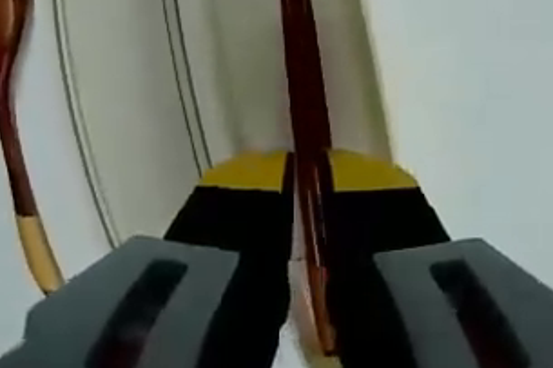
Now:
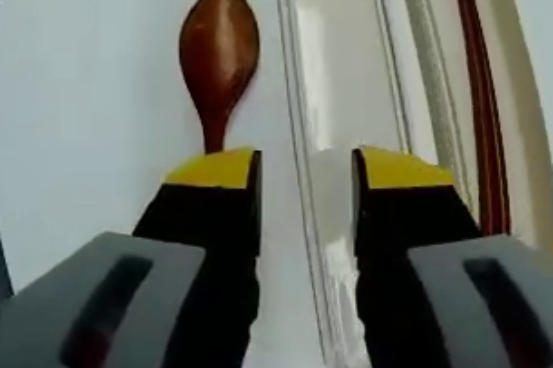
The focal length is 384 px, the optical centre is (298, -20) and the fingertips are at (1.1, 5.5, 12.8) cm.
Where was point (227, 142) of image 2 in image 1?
[16, 108]
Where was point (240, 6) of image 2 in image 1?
out of view
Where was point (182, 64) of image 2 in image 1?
out of view
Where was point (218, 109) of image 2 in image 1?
out of view
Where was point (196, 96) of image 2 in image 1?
out of view
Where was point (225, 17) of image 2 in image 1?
out of view
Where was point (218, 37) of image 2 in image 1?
out of view
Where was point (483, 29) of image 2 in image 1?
out of view
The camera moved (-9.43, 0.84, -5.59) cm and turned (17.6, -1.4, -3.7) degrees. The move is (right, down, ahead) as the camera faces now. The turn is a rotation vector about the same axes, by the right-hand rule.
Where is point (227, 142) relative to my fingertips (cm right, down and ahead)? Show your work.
Same point in image 1: (16, 108)
Lens distortion: too large to triangulate
Depth by eye ~ 16.8 cm
Right of the camera ~ -3.4 cm
Down from the camera ~ 7.7 cm
Offset = (right, down, depth) - fingertips = (-3.4, 7.7, 16.8) - (1.1, 5.5, 12.8) = (-4.5, 2.2, 4.0) cm
Is that point where the fingertips would close? no
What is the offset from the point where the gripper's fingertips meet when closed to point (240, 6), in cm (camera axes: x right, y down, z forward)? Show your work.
Same point in image 1: out of view, so can't triangulate
Depth by eye ~ 19.1 cm
Right of the camera = (x - centre x) * depth / focal length = (240 - 298) * 19.1 / 384 = -2.9 cm
Down from the camera = (y - centre y) * depth / focal length = (6 - (-20)) * 19.1 / 384 = 1.3 cm
Offset = (right, down, depth) - fingertips = (-2.9, 1.3, 19.1) - (1.1, 5.5, 12.8) = (-4.0, -4.2, 6.3) cm
Is that point where the fingertips would close? no
